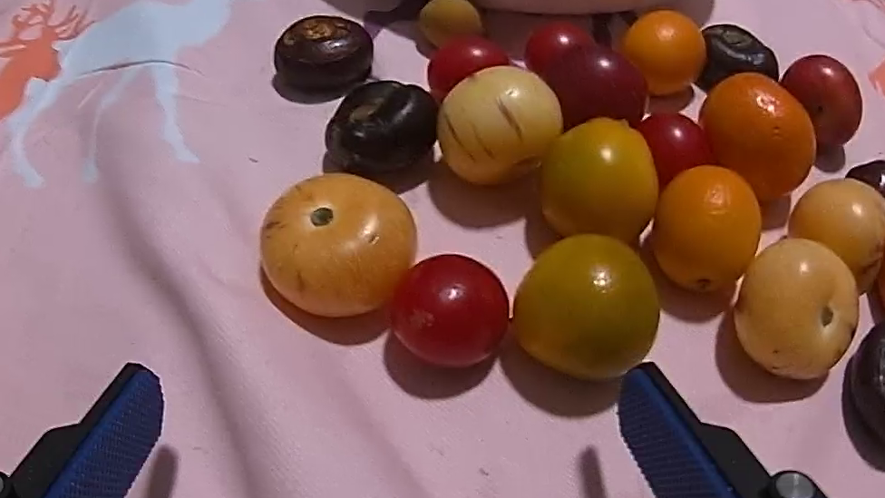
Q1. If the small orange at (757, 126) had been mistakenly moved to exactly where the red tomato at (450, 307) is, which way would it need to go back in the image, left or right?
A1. right

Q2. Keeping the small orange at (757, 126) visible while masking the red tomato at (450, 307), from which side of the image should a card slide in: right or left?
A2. left

